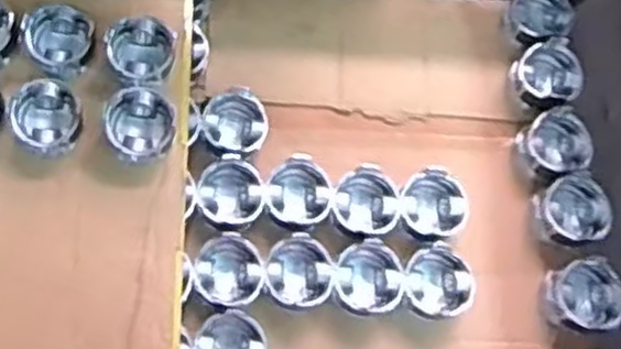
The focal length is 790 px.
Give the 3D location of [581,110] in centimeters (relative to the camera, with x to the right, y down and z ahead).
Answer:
(36.9, -9.2, 117.0)

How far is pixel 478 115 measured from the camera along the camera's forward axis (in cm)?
118.6

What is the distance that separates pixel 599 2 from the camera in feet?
3.71

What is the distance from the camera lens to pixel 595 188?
1137 millimetres

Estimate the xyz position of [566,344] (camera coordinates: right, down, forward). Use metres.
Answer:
(0.322, 0.215, 1.118)

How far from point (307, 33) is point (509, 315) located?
0.47 meters

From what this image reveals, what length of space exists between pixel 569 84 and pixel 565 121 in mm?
58

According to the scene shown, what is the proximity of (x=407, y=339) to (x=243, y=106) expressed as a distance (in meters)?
0.36

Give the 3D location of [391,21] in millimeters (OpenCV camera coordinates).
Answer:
(116, -225, 1179)

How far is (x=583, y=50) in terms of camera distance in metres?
1.17

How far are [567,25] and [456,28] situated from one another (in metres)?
0.15

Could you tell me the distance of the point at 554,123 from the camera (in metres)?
1.15

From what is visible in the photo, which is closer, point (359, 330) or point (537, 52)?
point (359, 330)

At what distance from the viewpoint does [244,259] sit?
1.03 m

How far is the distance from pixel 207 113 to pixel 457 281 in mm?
383

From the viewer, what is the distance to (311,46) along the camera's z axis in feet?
3.83

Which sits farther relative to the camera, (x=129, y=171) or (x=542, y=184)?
(x=542, y=184)

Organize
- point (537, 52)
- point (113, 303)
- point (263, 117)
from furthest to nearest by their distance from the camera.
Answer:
point (537, 52) > point (263, 117) > point (113, 303)

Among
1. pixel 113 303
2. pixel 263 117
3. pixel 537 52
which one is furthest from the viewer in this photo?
pixel 537 52

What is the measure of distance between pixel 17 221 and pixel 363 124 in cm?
49.8

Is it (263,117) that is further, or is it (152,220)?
(263,117)

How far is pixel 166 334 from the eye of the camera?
931 millimetres

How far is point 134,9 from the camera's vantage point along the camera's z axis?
1030 millimetres
